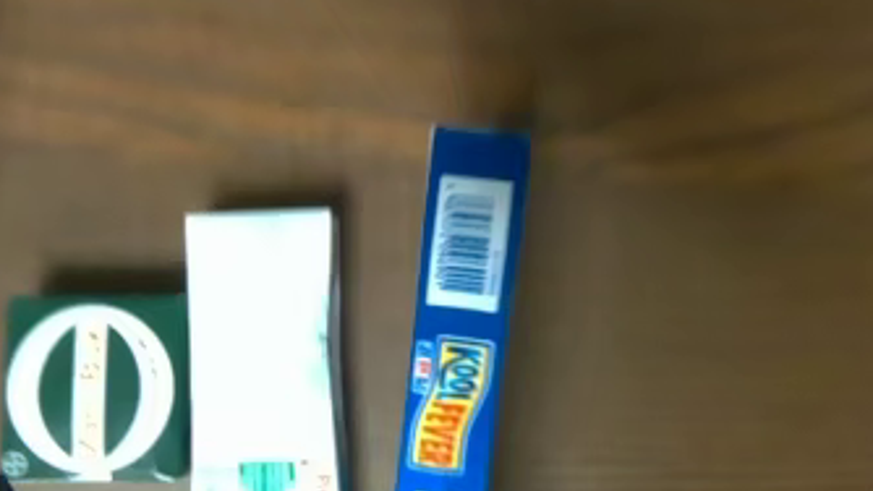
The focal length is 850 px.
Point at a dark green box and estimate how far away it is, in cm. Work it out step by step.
Pixel: (95, 348)
Edges: (6, 387), (186, 387)
Apparent span = 186 - 6 = 180 px
True span ≈ 6.2 cm
Distance from the camera = focal length * true span / apparent span = 850 * 6.2 / 180 = 29.3 cm
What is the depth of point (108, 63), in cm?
32.8
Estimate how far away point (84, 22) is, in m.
0.33
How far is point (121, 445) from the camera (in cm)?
28.6
